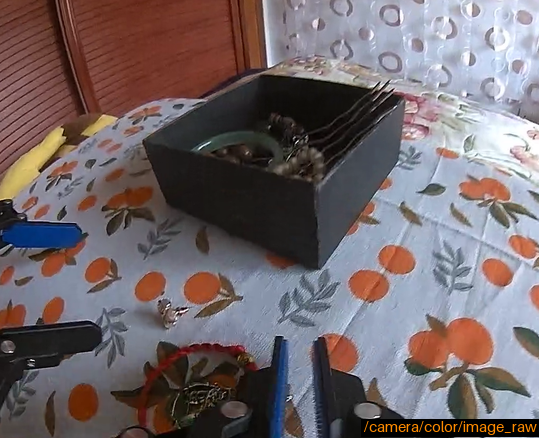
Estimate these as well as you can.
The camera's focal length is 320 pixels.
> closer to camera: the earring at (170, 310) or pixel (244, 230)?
The earring at (170, 310).
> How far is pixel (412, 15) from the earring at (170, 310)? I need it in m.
2.052 meters.
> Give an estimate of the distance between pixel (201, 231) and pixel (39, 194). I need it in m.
0.241 meters.
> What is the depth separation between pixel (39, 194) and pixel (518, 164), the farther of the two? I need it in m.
0.405 meters.
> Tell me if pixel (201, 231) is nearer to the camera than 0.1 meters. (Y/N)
N.
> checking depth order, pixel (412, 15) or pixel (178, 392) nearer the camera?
Pixel (178, 392).
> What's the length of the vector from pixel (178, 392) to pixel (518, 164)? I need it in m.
0.973 meters.
